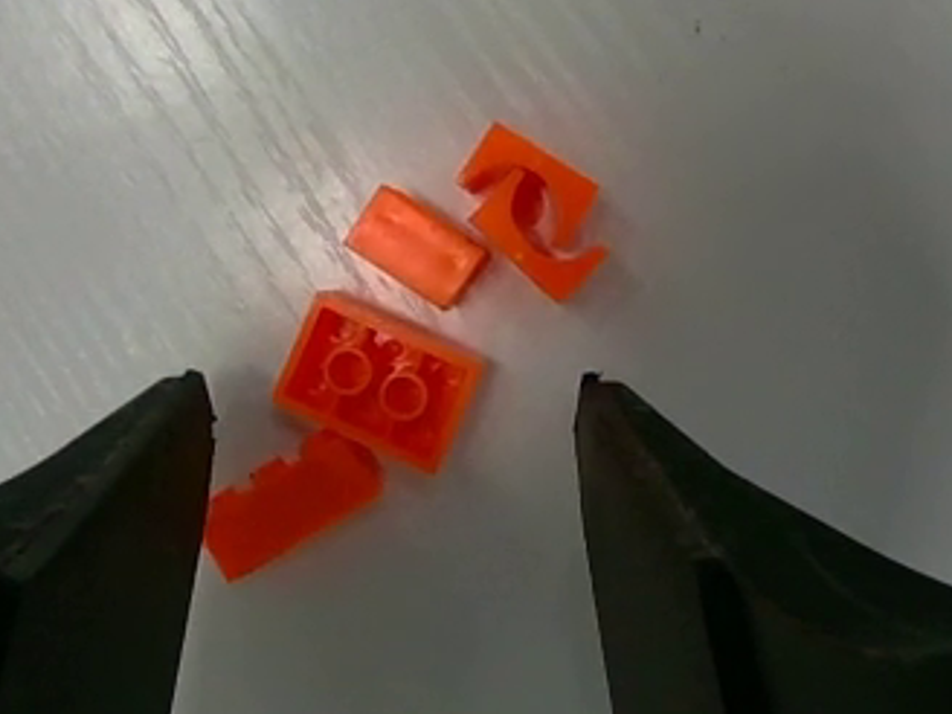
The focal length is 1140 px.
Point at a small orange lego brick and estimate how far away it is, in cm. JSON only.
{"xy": [375, 378], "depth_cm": 15.5}
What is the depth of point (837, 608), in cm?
7.5
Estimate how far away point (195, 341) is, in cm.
16.1
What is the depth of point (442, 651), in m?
0.16
